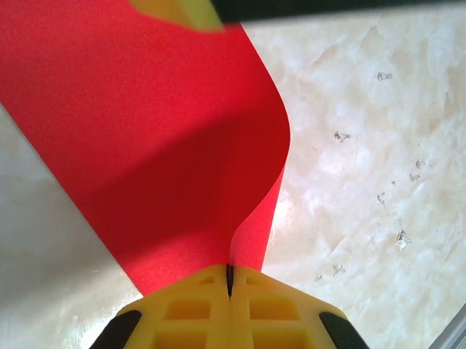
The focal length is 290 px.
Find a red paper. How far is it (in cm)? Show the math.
Pixel: (156, 120)
Endpoints: (34, 146), (287, 146)
Span in the image = 287 - 34 = 253 px
Actual span ≈ 11.3 cm
Depth = focal length · actual span / span in the image = 290 · 11.3 / 253 = 13.0 cm
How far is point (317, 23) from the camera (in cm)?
15.6
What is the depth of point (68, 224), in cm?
11.1
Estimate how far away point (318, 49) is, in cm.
15.8
